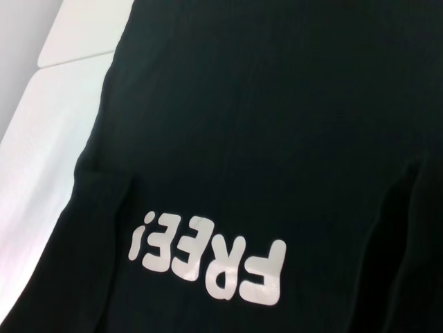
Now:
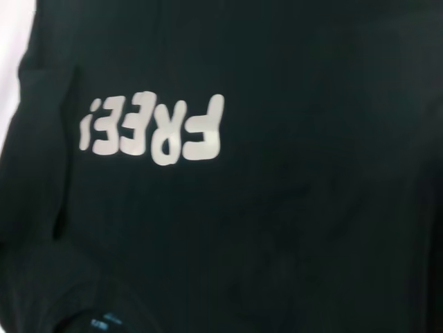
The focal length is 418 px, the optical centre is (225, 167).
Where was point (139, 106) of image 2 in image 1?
[196, 231]
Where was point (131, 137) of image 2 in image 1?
[185, 260]
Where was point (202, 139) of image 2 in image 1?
[261, 283]
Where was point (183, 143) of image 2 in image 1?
[240, 280]
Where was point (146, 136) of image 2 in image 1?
[201, 263]
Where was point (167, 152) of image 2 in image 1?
[222, 286]
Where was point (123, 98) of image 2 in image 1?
[180, 217]
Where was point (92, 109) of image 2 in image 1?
[146, 221]
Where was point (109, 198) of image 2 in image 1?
[154, 318]
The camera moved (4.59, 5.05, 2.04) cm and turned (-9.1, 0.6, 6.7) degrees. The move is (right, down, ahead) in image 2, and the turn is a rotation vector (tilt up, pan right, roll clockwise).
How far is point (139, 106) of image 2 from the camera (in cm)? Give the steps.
In image 1: (196, 231)
Lens distortion: small
Without the rotation = (196, 231) rotated by (9.1, -0.6, -6.7) degrees = (196, 167)
Disparity in y = 167 - 106 = 61 px
Pixels from centre = 167 - 167 = 0 px
Depth = (focal length * move down - pixels from centre * move ahead) / disparity = (418 * 5.05 - 0 * 2.04) / 61 = (2110.9 - 0) / 61 = 2110.9 / 61 = 34.6 cm
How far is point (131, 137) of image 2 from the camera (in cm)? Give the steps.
In image 1: (185, 260)
Lens distortion: small
Without the rotation = (185, 260) rotated by (9.1, -0.6, -6.7) degrees = (189, 197)
Disparity in y = 197 - 137 = 60 px
Pixels from centre = 197 - 167 = 30 px
Depth = (focal length * move down - pixels from centre * move ahead) / disparity = (418 * 5.05 - 30 * 2.04) / 60 = (2110.9 - 61.2) / 60 = 2049.7 / 60 = 34.2 cm
